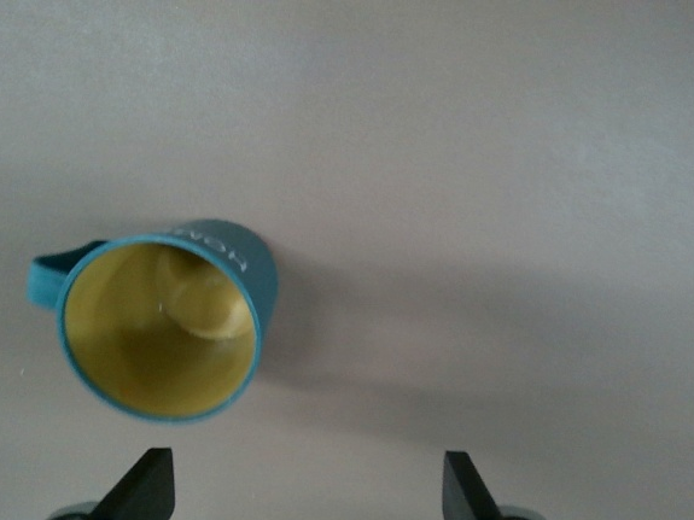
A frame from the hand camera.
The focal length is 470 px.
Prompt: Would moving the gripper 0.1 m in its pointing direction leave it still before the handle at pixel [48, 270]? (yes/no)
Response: no

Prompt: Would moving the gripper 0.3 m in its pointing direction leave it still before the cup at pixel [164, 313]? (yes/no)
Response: no

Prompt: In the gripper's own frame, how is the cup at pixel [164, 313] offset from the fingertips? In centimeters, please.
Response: left: 9.5 cm, up: 3.3 cm and forward: 12.0 cm

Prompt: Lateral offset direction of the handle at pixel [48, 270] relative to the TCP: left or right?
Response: left

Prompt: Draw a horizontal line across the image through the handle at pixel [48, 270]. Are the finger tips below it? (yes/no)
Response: yes

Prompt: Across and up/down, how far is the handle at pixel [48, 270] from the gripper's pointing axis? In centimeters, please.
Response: left: 11.6 cm and up: 6.4 cm

